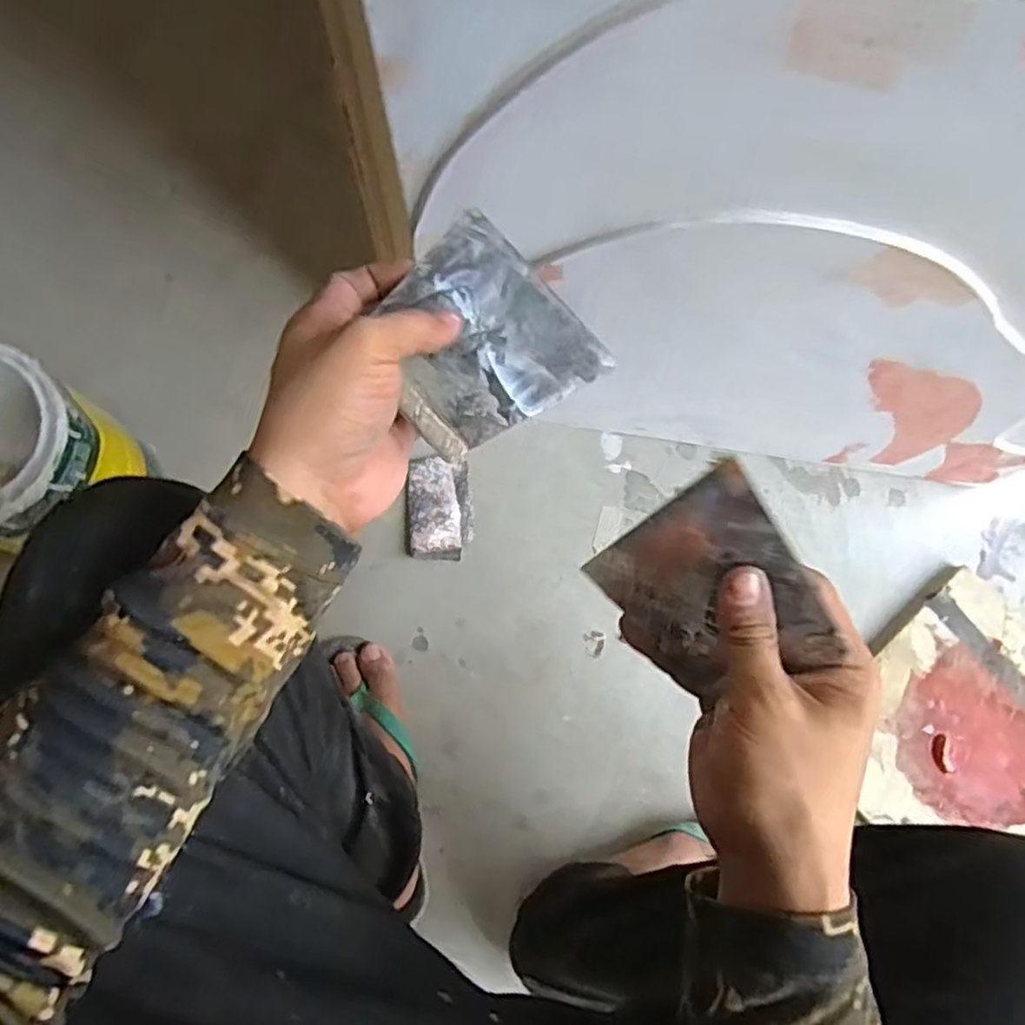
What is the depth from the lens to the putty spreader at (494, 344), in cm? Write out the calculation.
Opposite edges: (452, 223), (596, 380)
Actual size across the line of sight: about 10.6 cm
Size in the image = sqrt((596 - 452)^2 + (380 - 223)^2) = 213 px
Focal length: about 690 px
Depth = focal length * actual size / size in the image = 690 * 10.6 / 213 = 34.3 cm
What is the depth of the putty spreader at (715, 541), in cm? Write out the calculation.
Opposite edges: (711, 467), (839, 666)
Actual size across the line of sight: about 11.2 cm
Size in the image = sqrt((839 - 711)^2 + (666 - 467)^2) = 237 px
Depth = focal length * actual size / size in the image = 690 * 11.2 / 237 = 32.6 cm
